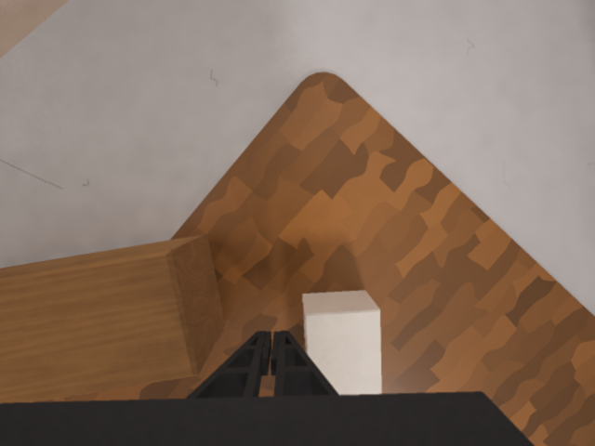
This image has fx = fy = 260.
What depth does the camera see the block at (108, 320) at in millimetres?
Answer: About 87 mm
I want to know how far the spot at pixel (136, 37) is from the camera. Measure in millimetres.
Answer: About 116 mm
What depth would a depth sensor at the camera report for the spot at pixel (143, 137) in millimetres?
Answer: About 121 mm
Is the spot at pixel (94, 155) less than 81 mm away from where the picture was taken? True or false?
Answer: False
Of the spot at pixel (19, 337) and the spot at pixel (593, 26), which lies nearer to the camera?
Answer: The spot at pixel (19, 337)
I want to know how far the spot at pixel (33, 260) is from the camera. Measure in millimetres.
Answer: About 126 mm
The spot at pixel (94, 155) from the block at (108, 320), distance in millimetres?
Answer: About 80 mm
